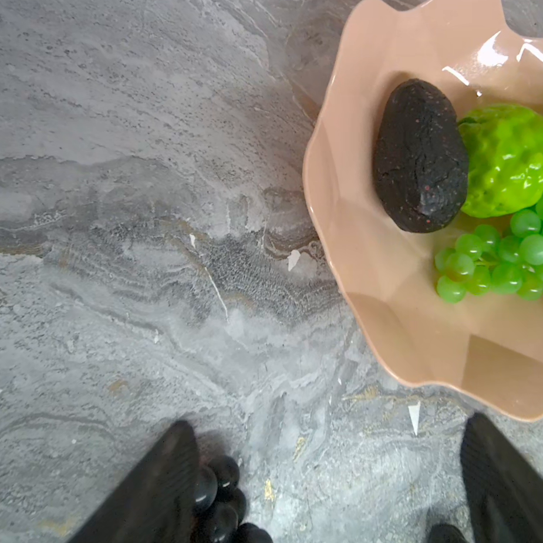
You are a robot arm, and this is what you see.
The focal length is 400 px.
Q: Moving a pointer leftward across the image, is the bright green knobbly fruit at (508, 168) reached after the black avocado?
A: no
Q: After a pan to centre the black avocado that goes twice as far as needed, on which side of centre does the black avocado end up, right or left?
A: left
